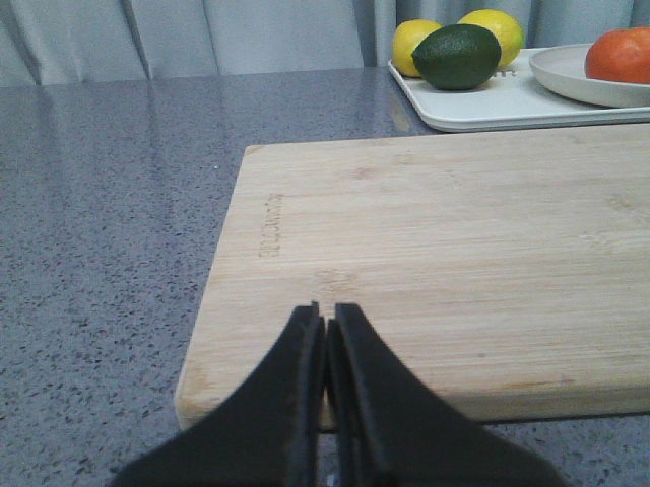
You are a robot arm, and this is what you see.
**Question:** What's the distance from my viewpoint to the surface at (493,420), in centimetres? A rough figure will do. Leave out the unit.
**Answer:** 16

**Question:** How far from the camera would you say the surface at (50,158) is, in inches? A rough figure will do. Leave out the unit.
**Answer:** 16

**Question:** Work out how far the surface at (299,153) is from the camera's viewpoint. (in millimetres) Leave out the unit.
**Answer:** 342

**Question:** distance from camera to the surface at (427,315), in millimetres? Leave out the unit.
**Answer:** 190

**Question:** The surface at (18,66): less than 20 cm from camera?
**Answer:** Nope

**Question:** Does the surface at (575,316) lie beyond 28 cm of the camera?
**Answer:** Nope

